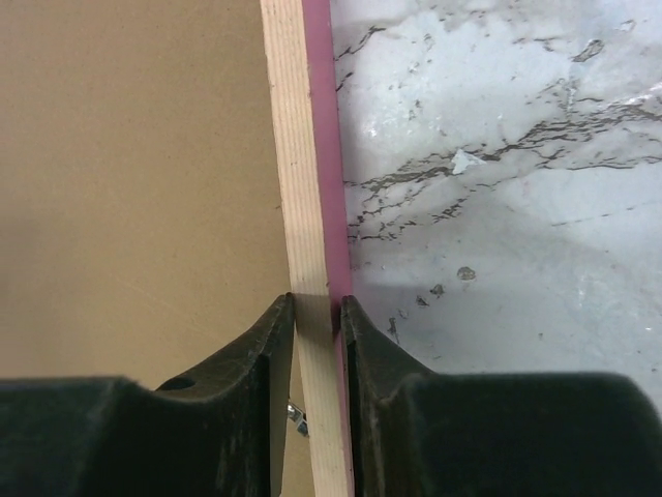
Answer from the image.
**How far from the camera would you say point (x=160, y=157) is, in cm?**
17.0cm

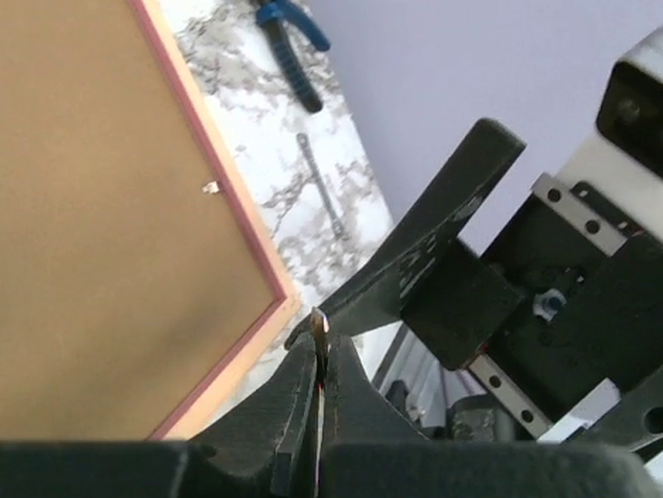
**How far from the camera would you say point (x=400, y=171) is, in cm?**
70.2cm

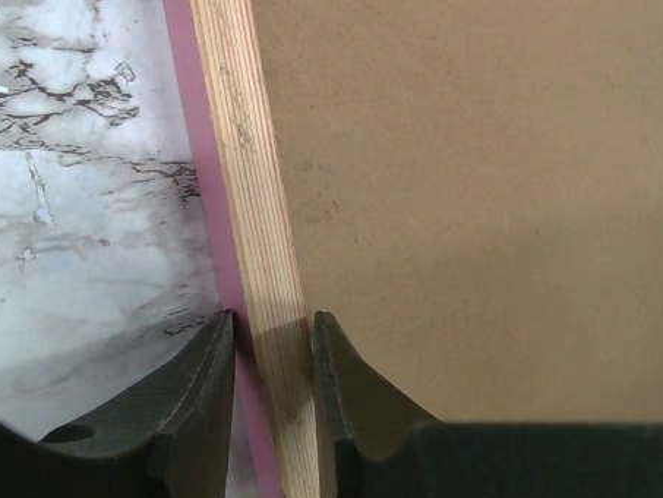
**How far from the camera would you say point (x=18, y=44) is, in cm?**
12.7cm

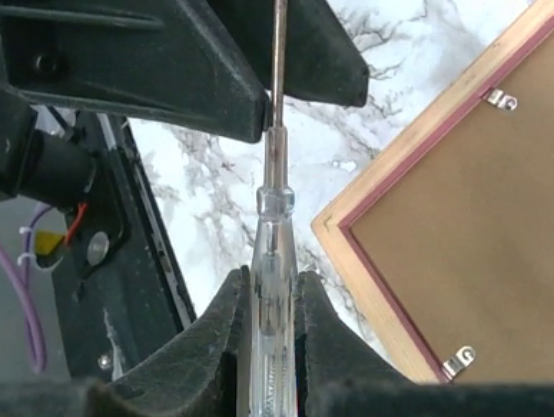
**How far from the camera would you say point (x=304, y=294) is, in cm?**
12.2cm

